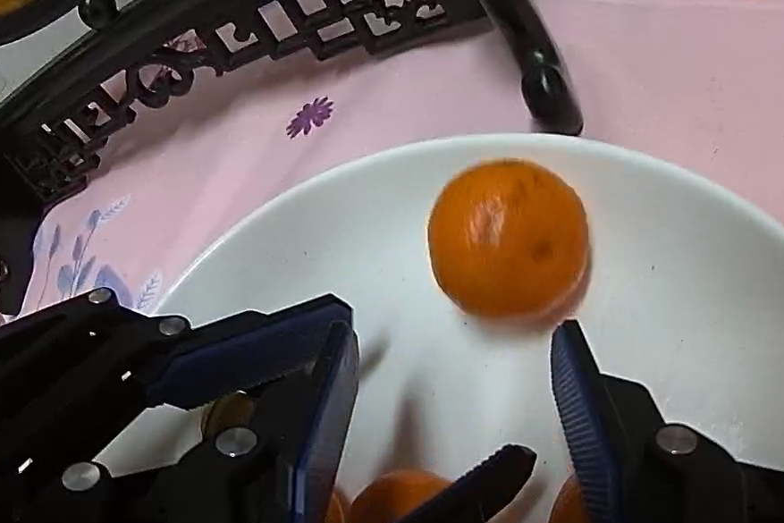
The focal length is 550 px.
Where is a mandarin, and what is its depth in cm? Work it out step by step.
Position in the image: (509, 240)
Opposite edges: (428, 239), (588, 239)
Apparent size = 588 - 428 = 160 px
Physical size ≈ 4.4 cm
Distance from the camera = focal length · physical size / apparent size = 550 · 4.4 / 160 = 15.1 cm
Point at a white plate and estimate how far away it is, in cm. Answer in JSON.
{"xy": [707, 306], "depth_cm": 13.4}
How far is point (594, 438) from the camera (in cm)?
8.3
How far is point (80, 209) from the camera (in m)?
0.299
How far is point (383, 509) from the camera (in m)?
0.118
